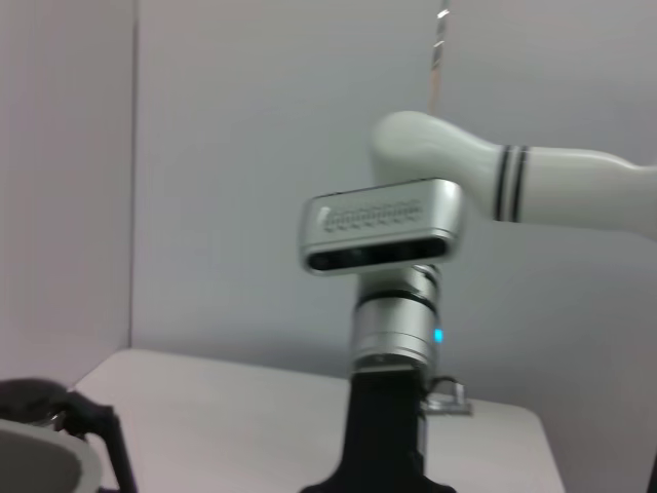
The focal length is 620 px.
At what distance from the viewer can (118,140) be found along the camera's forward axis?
2.682ft

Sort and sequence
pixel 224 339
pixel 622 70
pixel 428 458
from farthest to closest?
1. pixel 224 339
2. pixel 622 70
3. pixel 428 458

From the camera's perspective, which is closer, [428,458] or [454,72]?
[428,458]

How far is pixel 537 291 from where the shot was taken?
85.9 centimetres

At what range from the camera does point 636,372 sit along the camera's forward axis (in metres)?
0.87

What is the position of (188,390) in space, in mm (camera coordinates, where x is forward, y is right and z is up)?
(794, -168, -177)

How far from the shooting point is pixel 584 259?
0.84 metres

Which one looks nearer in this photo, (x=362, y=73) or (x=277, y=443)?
(x=277, y=443)

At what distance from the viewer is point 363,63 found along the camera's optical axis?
80.8cm

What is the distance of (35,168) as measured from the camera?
66.0 cm

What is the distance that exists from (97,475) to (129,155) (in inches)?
23.96

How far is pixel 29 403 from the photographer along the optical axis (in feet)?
1.67

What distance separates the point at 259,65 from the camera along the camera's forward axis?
32.17 inches

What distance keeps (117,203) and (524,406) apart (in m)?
0.63

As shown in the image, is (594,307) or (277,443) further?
(594,307)

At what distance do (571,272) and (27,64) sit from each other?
2.292 feet

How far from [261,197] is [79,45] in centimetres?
28.9

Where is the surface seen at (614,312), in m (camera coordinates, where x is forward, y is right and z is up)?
(0.856, 0.396, -0.084)

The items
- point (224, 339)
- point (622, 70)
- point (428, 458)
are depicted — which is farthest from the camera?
point (224, 339)

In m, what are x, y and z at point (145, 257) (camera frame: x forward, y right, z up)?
(0.894, -0.251, -0.009)

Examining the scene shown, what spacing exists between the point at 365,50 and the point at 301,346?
418mm

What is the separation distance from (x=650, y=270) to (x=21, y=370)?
2.566 feet

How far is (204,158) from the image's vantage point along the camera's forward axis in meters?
0.85
